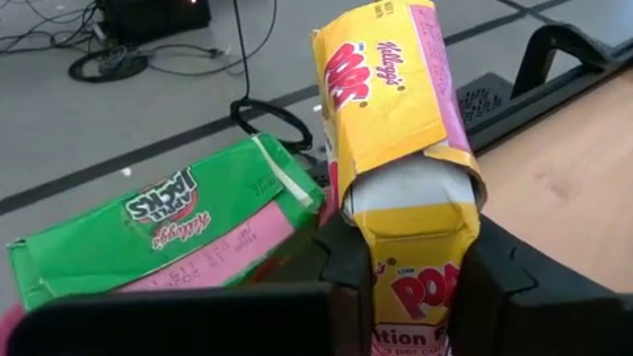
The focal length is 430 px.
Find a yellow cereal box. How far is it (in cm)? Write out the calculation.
Position in the image: (403, 167)
Edge pixels: (338, 197), (475, 163)
Span in pixels = sqrt((475 - 338)**2 + (197 - 163)**2) = 141 px
Real span ~ 2.7 cm
Distance from the camera = focal length * real span / span in pixels = 430 * 2.7 / 141 = 8.2 cm
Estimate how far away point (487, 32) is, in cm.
228.0
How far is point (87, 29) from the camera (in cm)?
207.1
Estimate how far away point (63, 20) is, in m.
2.184
